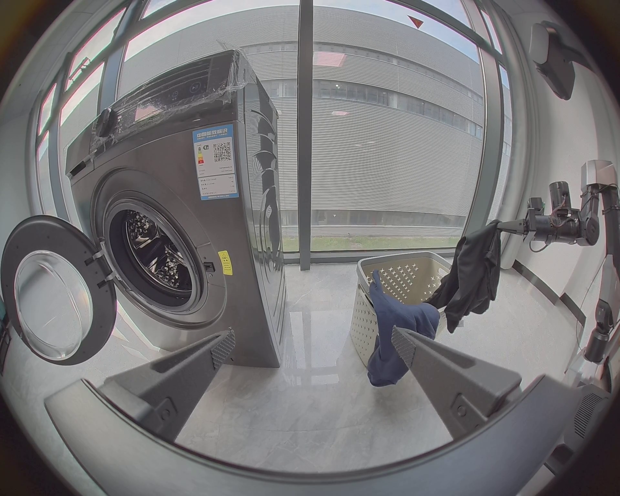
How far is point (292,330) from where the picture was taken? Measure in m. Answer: It's 0.691 meters away.
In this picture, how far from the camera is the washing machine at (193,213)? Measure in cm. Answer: 25.0 centimeters from the camera.
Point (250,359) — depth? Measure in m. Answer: 0.484 meters.
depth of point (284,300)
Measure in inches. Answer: The depth is 29.2 inches.
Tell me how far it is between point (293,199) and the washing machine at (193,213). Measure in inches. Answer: It comes to 29.8 inches.
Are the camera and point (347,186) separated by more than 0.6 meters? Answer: yes
